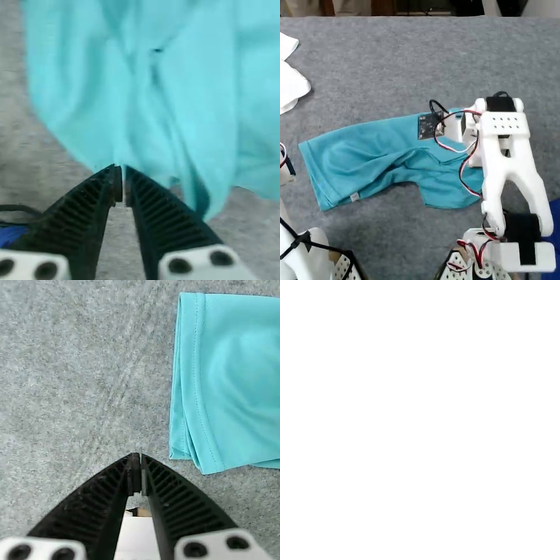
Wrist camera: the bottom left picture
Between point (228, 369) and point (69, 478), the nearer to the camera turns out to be point (228, 369).
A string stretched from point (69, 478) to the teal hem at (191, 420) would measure 12.7 centimetres.
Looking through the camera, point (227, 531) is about 7.9 centimetres away.
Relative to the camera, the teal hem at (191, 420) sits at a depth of 22.7 centimetres.
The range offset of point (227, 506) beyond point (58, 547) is 17.7 centimetres.
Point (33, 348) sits 22.7 centimetres from the camera.
